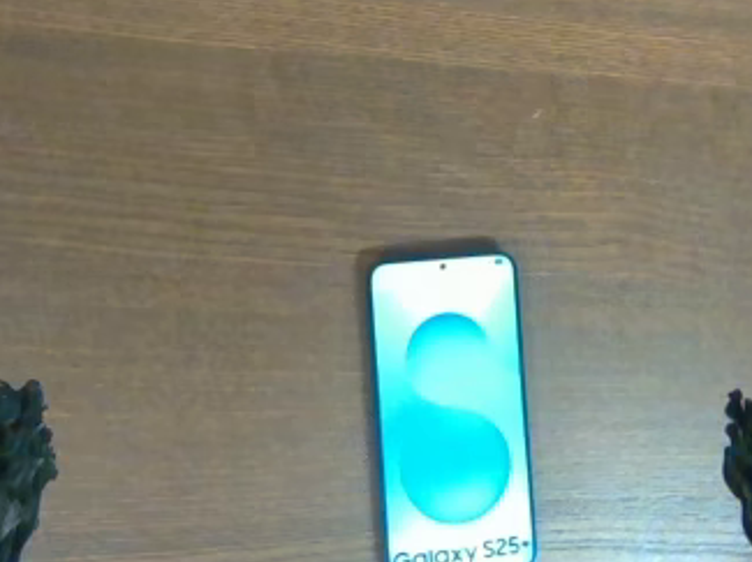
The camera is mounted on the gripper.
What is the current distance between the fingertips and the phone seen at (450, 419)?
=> 0.285 metres
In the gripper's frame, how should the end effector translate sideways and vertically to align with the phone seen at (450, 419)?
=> right: 0.022 metres; down: 0.197 metres
